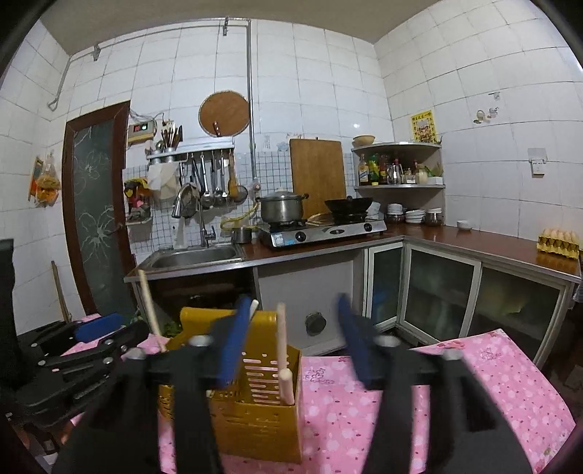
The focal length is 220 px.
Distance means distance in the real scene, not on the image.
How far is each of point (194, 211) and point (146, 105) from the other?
90.3 centimetres

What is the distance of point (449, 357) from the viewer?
0.208ft

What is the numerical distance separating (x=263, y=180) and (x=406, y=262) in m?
1.090

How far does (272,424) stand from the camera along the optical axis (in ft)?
0.451

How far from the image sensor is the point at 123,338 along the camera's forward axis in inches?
4.79

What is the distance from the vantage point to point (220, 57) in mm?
1244

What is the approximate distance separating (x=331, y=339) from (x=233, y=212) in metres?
1.032

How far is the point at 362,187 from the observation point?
5.540ft

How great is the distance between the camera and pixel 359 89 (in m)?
1.661

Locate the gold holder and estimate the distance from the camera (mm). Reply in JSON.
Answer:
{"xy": [262, 412], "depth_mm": 134}

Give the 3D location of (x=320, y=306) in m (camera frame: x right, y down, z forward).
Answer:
(0.159, 0.375, 1.212)

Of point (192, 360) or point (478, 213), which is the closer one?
point (192, 360)

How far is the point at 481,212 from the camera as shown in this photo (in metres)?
1.146

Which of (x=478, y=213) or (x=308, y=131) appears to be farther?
(x=308, y=131)

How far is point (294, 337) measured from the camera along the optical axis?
1187 mm

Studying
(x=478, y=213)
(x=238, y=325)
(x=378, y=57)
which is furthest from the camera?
(x=378, y=57)

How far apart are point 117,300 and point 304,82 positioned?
2.253 metres

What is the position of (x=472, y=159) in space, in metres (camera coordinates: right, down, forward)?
(1.279, -0.569, 1.127)
